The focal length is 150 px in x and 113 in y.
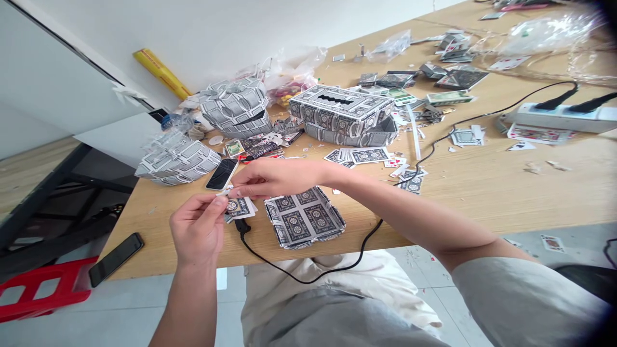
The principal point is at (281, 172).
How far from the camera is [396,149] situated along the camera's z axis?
1.282 feet

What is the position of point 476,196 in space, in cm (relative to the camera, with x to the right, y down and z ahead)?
(38.2, 6.2, 29.6)

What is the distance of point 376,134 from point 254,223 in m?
0.42

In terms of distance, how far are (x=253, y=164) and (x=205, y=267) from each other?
21.4 cm

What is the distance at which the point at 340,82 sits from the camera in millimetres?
633

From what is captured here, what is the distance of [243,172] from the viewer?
0.649ft

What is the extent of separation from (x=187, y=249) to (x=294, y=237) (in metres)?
0.21

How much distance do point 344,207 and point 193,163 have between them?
1.493ft

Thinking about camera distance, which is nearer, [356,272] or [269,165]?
[269,165]

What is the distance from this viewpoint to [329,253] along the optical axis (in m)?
0.30

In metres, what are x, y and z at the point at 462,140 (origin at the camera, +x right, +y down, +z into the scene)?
(0.429, -0.102, 0.358)

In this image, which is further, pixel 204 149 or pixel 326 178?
pixel 204 149

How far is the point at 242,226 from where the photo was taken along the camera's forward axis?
1.157ft

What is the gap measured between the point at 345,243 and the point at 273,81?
0.78 metres

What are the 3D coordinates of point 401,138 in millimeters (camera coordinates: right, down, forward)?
(323, -123, 406)

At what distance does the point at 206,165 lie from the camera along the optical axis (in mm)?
502

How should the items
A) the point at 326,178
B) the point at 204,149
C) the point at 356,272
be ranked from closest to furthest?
the point at 326,178 → the point at 356,272 → the point at 204,149

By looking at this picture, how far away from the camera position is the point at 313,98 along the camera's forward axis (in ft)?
1.35

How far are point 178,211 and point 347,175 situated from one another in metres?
0.24

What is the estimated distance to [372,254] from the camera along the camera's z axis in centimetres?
39.3

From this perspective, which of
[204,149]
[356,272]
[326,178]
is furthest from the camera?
[204,149]

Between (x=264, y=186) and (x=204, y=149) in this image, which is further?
(x=204, y=149)

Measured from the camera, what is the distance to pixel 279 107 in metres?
0.63
